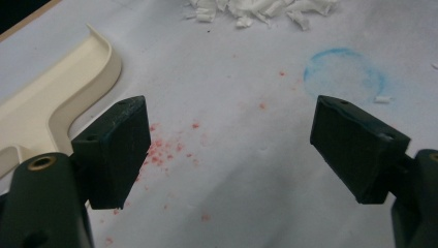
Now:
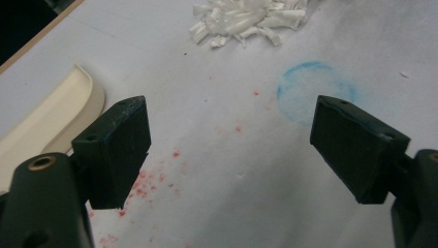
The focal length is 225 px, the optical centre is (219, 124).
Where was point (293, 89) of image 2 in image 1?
[321, 72]
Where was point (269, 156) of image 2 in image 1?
[293, 134]
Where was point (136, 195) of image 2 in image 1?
[151, 163]
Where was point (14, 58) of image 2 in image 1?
[23, 23]
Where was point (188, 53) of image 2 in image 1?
[212, 30]
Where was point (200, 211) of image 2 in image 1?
[219, 182]
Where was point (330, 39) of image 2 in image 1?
[360, 28]
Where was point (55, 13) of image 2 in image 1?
out of view
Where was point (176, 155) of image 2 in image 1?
[195, 127]
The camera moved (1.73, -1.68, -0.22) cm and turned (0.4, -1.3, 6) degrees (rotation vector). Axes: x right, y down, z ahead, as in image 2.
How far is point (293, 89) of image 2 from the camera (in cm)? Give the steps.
Match in image 1: (321, 72)
Lens distortion: small
Without the rotation = (321, 72) rotated by (-0.4, 1.3, -6) degrees = (321, 62)
Parallax in x = 321 - 293 = 28 px
Pixels from centre = 321 - 219 = 102 px
Depth = (focal length * move right - pixels from centre * move ahead) / parallax = (225 * 1.73 - 102 * (-0.22)) / 28 = (389.25 - (-22.44)) / 28 = 411.69 / 28 = 14.7 cm
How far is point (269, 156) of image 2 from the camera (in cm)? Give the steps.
Match in image 1: (293, 134)
Lens distortion: small
Without the rotation = (293, 134) rotated by (-0.4, 1.3, -6) degrees = (299, 128)
Parallax in x = 299 - 269 = 30 px
Pixels from centre = 299 - 219 = 80 px
Depth = (focal length * move right - pixels from centre * move ahead) / parallax = (225 * 1.73 - 80 * (-0.22)) / 30 = (389.25 - (-17.6)) / 30 = 406.85 / 30 = 13.6 cm
